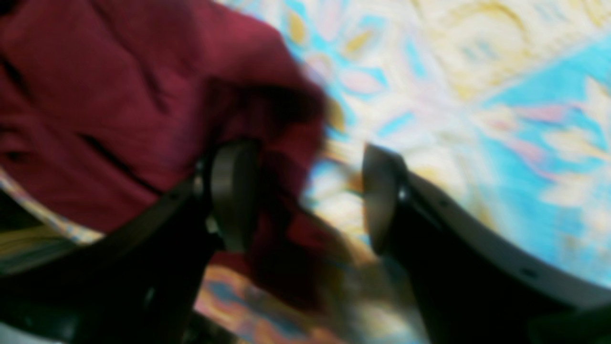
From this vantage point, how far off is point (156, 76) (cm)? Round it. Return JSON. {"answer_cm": 12}
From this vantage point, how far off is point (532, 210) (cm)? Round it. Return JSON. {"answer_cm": 10}
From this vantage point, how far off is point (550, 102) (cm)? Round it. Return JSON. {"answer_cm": 9}
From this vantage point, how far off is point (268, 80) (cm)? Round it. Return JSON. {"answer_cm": 11}
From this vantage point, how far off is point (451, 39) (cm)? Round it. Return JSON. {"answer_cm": 10}
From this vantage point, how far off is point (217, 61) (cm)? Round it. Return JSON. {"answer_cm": 11}
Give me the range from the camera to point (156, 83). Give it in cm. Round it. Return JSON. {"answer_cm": 12}
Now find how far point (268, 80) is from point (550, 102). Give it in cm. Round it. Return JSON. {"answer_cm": 10}
